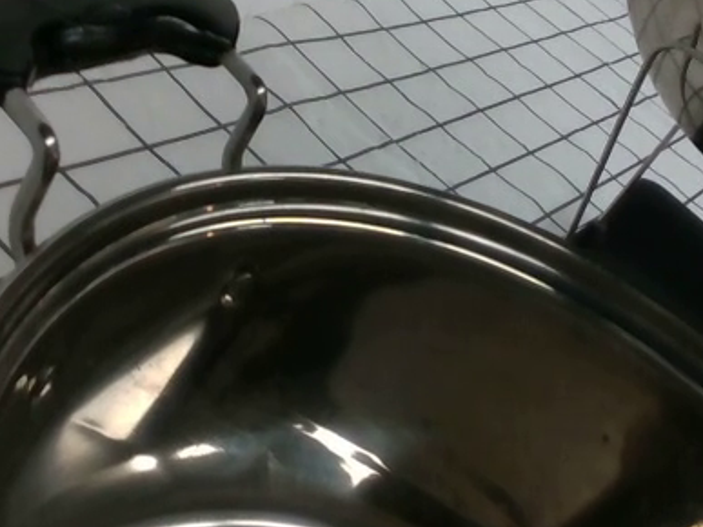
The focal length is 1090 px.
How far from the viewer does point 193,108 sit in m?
0.565

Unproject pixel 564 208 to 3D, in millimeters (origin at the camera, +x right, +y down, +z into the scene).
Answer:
(132, -34, 676)

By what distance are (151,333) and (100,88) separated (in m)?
0.306

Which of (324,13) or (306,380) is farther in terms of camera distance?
(324,13)

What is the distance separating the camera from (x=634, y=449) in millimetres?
297

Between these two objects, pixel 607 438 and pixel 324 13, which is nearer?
pixel 607 438

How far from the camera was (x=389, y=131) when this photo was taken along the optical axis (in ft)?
2.122

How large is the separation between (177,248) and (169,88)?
0.338m

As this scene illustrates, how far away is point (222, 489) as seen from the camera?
30.6 centimetres

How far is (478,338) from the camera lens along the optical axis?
0.300m

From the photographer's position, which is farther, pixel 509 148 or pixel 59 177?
pixel 509 148

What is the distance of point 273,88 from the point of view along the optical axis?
2.041 ft

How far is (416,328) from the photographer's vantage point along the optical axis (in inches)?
11.72

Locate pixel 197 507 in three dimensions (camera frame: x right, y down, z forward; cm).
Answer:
(-4.3, 6.8, 30.4)

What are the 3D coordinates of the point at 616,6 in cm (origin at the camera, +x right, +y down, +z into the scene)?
(25.8, -25.0, 107.3)

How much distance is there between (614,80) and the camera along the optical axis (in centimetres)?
90.1

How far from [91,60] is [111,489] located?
0.360ft

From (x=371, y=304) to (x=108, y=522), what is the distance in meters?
0.088

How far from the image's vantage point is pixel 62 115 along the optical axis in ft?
1.665

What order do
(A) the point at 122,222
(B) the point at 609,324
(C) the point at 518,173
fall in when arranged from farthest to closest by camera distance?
(C) the point at 518,173 → (B) the point at 609,324 → (A) the point at 122,222

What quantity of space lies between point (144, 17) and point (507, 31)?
669 mm

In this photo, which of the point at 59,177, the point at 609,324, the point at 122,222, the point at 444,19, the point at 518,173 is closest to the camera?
the point at 122,222

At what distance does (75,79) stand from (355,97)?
185mm
